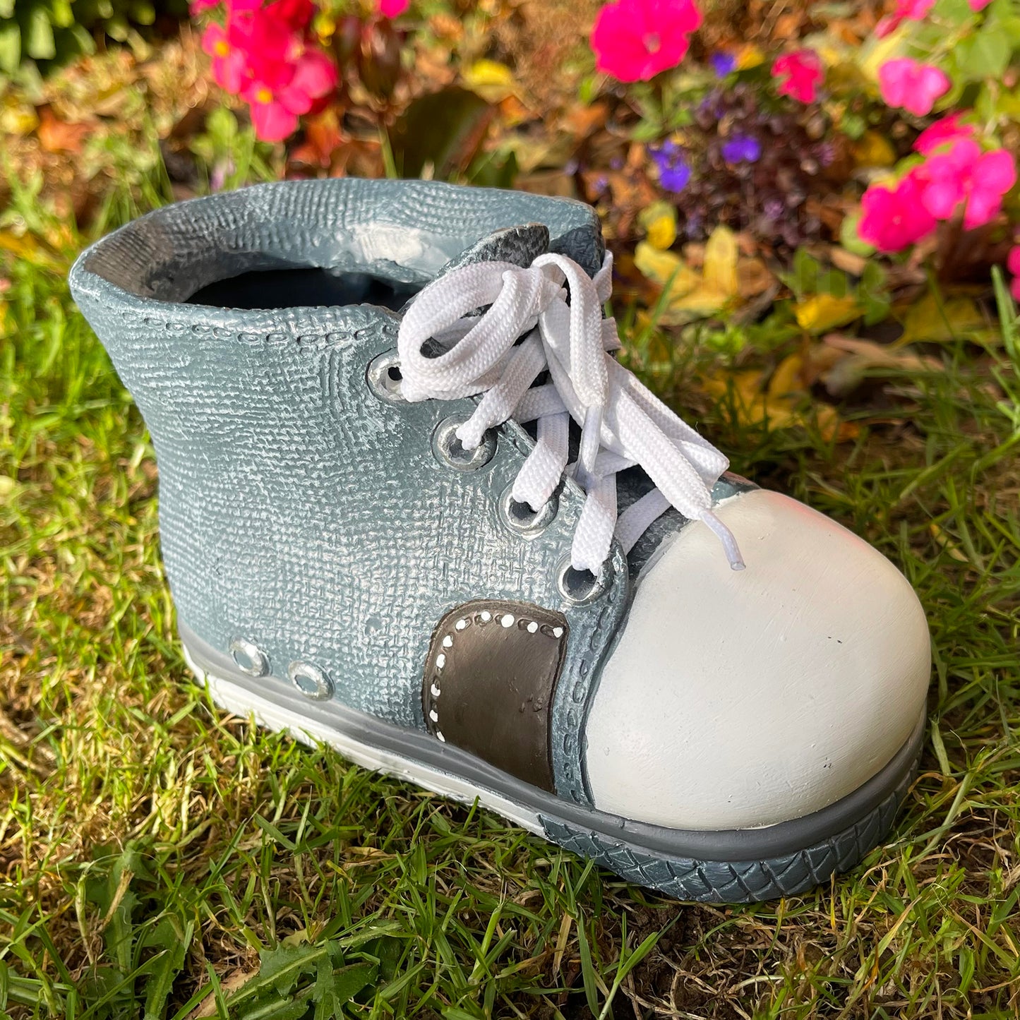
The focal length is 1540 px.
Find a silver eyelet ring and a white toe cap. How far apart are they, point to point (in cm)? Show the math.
Silver eyelet ring: at (457, 451), depth ≈ 38.1 cm
White toe cap: at (757, 673), depth ≈ 36.6 cm
Gap in the image plane ≈ 9.0 cm
Depth gap = 38.1 − 36.6 = 1.5 cm
Total distance = √(gap in the image plane² + depth gap²) = √(9.0² + 1.5²) = 9.1 cm
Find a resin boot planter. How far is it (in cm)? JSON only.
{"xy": [500, 534], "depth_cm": 38.2}
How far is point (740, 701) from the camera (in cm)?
36.5
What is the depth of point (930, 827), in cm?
40.4
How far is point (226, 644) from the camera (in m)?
0.43
